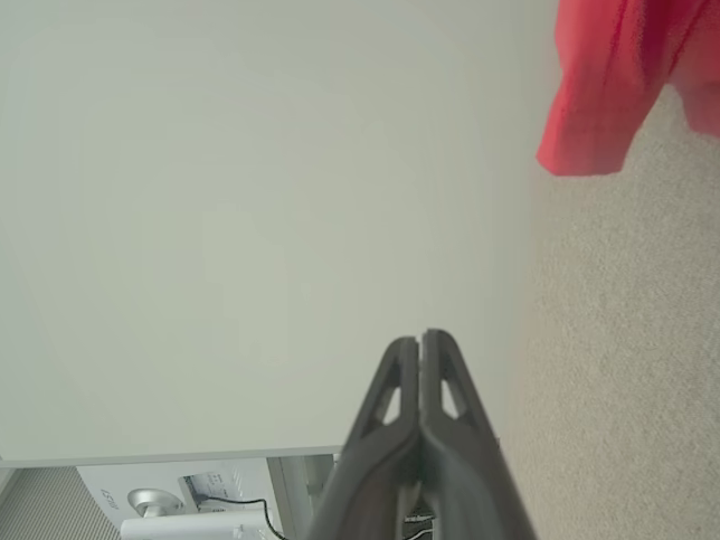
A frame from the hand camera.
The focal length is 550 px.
As seen in the photo, which lies farther from the camera: point x=598, y=266 or point x=645, y=452? Tell me briefly.
Point x=598, y=266 is the farther one.
As seen in the photo, which lies farther from the camera: point x=681, y=8 or point x=587, y=266? Tell me briefly.
Point x=587, y=266 is the farther one.
As seen in the photo, which lies farther from the camera: point x=574, y=334 or point x=243, y=515? Tell me briefly.
Point x=243, y=515 is the farther one.
So is point x=669, y=303 further from the camera than 10cm, would you say? (yes/no)
Yes
Find the distance between point x=669, y=303 and point x=681, y=8. Tell me briefly.
I'd say 13.5cm.
